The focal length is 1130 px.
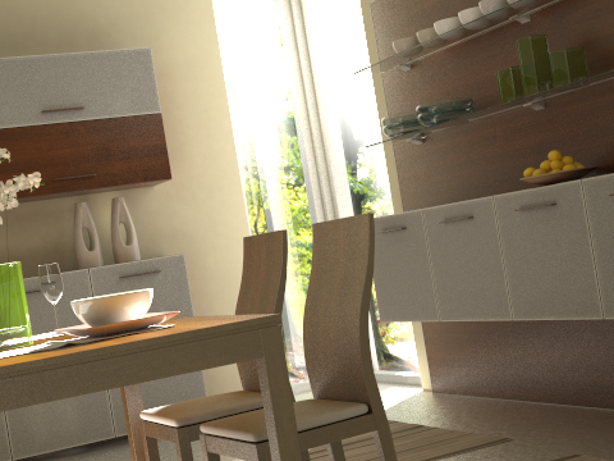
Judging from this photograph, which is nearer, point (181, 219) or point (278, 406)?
point (278, 406)

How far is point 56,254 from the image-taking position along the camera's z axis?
6691mm

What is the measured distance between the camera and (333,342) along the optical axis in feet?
11.2

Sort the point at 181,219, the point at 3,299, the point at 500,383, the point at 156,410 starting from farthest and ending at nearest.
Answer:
the point at 181,219 → the point at 500,383 → the point at 156,410 → the point at 3,299

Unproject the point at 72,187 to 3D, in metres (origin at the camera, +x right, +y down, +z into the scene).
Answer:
(-1.32, -0.24, 6.42)

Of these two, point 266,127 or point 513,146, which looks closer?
point 513,146

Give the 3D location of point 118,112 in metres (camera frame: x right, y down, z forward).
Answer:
(-1.09, -0.68, 6.57)

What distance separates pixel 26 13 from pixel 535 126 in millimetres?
3181

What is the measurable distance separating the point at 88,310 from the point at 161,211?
3.91m

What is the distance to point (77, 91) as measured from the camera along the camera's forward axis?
647 cm

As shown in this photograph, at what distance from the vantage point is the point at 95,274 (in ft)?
21.1

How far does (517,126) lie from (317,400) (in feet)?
7.87

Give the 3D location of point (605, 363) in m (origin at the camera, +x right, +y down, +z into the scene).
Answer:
(1.34, 0.59, 5.08)

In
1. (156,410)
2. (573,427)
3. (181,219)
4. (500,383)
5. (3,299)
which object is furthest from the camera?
(181,219)

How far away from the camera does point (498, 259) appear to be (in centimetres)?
512

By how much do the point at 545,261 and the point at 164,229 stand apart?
288 cm

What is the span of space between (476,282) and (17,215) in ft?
9.26

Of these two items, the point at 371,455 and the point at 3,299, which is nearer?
the point at 3,299

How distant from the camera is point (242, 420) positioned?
10.8ft

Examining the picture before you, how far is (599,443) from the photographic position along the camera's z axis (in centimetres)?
443

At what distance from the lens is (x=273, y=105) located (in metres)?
7.50

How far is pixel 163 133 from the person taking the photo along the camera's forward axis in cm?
667

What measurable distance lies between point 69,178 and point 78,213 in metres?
0.25
